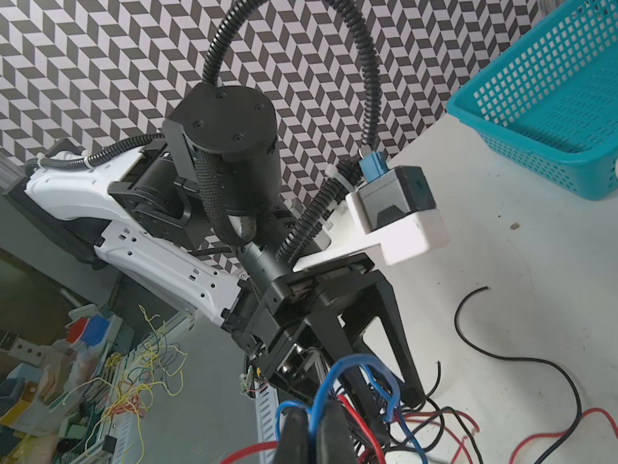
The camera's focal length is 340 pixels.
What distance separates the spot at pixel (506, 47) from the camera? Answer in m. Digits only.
0.745
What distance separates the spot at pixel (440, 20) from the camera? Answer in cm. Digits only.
68.6
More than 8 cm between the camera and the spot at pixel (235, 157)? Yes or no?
yes
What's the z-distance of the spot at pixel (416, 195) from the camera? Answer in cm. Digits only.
17.3
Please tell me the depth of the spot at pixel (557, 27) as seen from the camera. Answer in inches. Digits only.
21.4
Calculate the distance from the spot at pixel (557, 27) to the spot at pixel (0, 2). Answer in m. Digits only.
0.869
